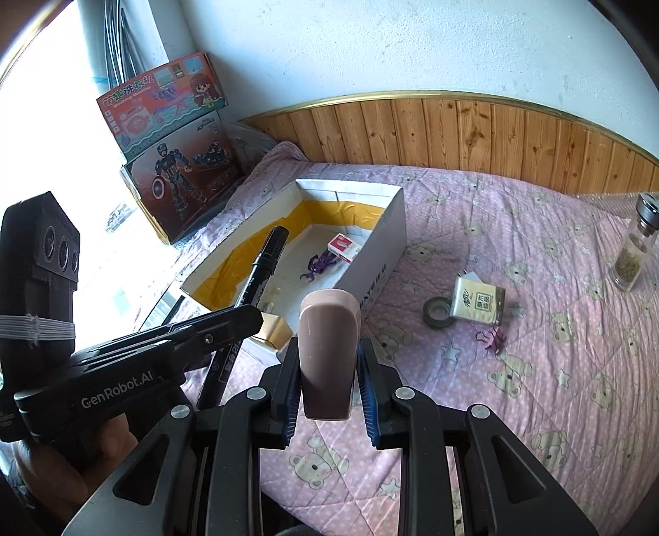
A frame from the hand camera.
- From where the camera is, is the spot at [370, 78] the more distant one compared to the spot at [139, 365]?
1: Yes
2: No
- 1
- how far away is the spot at [350, 372] from the camera in this shot
1: 10 cm
2: 6 cm
- 1
- If you measured from the camera, how much farther would the spot at [328, 482] be than the spot at [316, 385]?
1: 12 cm
2: 3 cm
3: 6 cm
- 1
- What's the range from the camera to the spot at [381, 473]?
1: 15 cm
2: 21 cm
- 2
- The spot at [305, 479] is how far from the camera?
1: 35 cm
2: 22 cm
- 2
